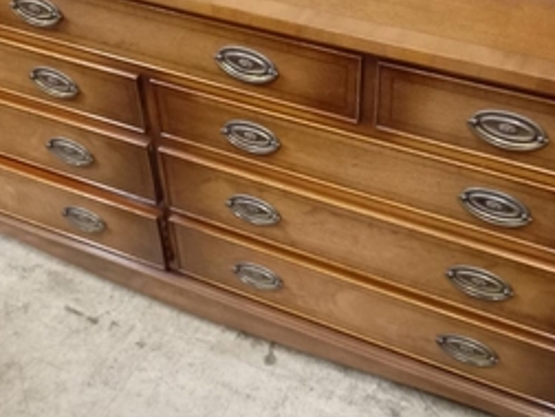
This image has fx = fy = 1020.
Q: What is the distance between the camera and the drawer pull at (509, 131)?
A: 141.6 cm.
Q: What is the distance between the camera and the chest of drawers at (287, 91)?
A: 154.1 cm.
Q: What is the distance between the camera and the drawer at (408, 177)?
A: 154.5 cm.
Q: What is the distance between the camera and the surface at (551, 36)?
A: 137.8 cm.
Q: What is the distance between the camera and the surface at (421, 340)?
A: 176.6 cm.
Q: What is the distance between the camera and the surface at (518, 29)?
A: 139.1 cm.
